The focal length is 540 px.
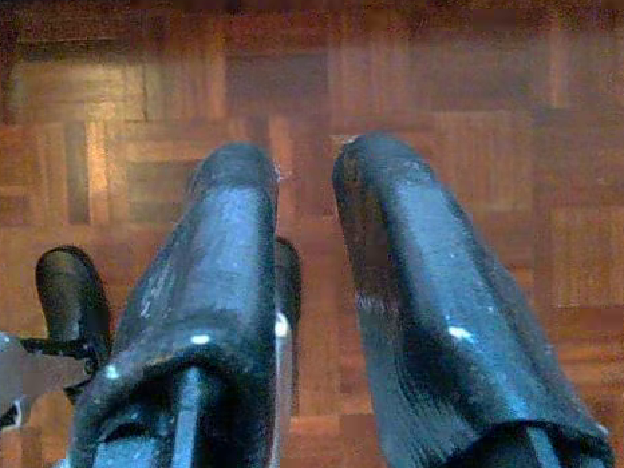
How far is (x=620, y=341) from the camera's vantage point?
761mm

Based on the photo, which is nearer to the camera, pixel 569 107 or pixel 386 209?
pixel 386 209

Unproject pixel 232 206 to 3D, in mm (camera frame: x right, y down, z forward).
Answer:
(-10, -4, 68)

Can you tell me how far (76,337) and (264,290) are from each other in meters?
0.617

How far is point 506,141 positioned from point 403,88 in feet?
0.501

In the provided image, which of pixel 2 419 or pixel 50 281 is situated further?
pixel 50 281

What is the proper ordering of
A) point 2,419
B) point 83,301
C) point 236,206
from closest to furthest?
point 236,206, point 2,419, point 83,301

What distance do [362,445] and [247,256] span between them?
0.757 m

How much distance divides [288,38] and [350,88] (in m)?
0.101

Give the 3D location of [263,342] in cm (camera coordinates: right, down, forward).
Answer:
(-0.6, 1.3, 6.4)

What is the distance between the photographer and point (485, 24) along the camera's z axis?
0.672 metres

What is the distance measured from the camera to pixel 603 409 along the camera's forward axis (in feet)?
2.548

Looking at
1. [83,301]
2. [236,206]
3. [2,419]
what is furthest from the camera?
[83,301]

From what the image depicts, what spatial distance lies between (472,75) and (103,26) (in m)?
0.469

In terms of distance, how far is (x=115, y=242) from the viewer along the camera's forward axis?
2.271 feet

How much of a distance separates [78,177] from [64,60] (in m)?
0.146

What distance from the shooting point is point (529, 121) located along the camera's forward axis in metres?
0.700

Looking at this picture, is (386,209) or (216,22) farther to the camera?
(216,22)

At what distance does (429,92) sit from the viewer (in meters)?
0.685

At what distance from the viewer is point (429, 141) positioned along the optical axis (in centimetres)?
69.7

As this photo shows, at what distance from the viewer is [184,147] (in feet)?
2.231

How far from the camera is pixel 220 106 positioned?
0.674 metres

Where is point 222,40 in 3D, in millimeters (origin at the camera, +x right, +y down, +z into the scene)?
(-112, -244, 661)
